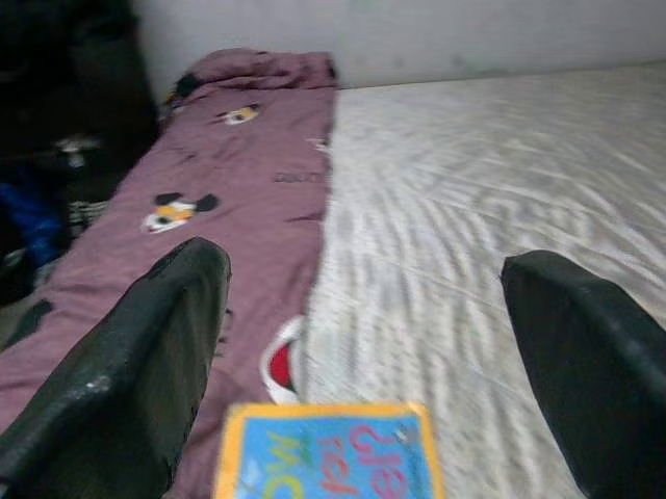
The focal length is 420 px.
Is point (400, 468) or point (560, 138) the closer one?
point (400, 468)

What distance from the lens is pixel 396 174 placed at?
2.714 ft

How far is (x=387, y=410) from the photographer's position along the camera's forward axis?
15.60 inches

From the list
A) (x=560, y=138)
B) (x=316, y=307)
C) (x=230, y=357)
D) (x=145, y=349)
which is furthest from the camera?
(x=560, y=138)

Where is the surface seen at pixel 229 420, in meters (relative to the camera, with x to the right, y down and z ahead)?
(-0.094, 0.160, 0.386)

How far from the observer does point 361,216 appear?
0.709m

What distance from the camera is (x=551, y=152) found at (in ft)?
2.780

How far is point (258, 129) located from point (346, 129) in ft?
0.698

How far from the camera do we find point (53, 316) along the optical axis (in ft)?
1.790

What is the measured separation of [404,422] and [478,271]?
25.8 centimetres

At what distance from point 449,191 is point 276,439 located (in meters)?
0.530

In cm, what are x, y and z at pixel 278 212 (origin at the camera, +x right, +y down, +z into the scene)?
(-9.1, -5.4, 71.1)

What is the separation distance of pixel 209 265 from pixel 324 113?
104.7 centimetres

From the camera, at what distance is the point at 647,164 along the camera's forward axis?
776 mm

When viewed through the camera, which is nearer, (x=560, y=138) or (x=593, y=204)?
(x=593, y=204)

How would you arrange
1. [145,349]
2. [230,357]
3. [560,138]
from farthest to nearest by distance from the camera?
[560,138] > [230,357] > [145,349]

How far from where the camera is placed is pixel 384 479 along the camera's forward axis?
1.144 feet

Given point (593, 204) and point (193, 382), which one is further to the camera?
point (593, 204)

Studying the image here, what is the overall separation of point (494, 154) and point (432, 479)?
2.235 ft

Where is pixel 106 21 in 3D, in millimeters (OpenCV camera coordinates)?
(-518, -513, 970)

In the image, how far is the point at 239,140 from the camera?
966 millimetres

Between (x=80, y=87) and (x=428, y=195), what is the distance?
2.781 feet

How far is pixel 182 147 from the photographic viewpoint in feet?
3.156
